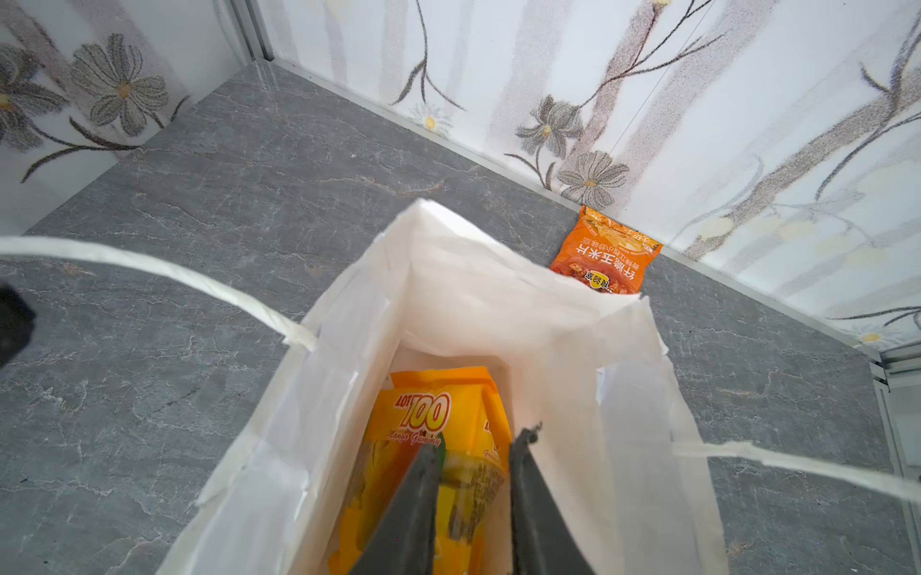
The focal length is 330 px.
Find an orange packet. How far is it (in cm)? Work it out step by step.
Location: (606, 254)
Edge pixels: (567, 237), (643, 275)
Span in the image = sqrt((643 - 567)**2 + (275 - 237)**2) = 85 px
True span ~ 11.8 cm
Depth = focal length * true span / span in the image = 330 * 11.8 / 85 = 45.8 cm
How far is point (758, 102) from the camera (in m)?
0.380
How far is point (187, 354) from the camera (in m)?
0.336
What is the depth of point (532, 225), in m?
0.502
